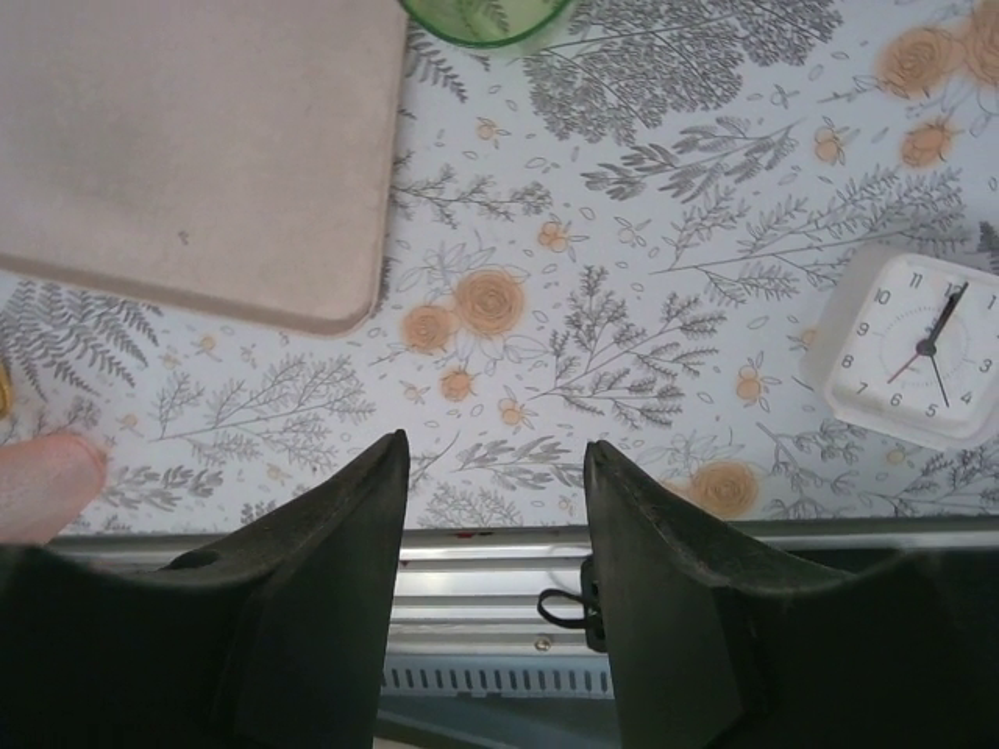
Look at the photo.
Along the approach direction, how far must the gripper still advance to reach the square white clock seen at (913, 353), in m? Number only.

0.122

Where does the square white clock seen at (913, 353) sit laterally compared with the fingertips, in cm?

right: 20.6

